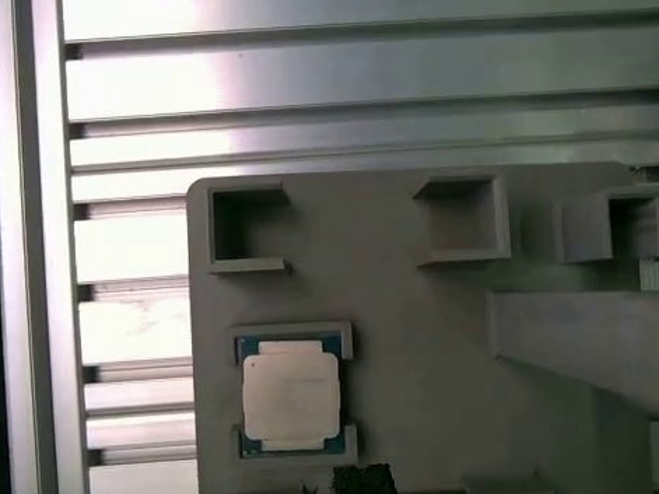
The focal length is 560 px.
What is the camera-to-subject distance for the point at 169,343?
266mm

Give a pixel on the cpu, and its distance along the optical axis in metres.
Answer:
(288, 399), 0.244 metres

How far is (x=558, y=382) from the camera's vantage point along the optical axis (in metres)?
0.26

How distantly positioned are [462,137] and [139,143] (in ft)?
0.52

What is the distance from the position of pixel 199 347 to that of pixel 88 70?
5.78 inches

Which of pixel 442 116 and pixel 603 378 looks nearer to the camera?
pixel 603 378

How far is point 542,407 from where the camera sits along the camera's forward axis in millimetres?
263

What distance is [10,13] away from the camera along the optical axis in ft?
0.90

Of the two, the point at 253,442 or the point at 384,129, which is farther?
the point at 384,129

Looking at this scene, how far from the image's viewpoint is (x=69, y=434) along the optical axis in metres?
0.26

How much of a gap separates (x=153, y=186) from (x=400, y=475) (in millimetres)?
183

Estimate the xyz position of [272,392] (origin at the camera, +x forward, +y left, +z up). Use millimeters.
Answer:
(243, 25, -65)

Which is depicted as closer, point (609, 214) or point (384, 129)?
point (609, 214)

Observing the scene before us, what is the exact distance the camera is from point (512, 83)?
280mm

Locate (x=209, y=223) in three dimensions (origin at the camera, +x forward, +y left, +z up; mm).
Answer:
(226, 49, 9)

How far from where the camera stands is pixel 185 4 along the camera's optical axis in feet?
0.91

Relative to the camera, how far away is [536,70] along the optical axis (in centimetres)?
28.1

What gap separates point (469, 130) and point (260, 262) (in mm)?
128
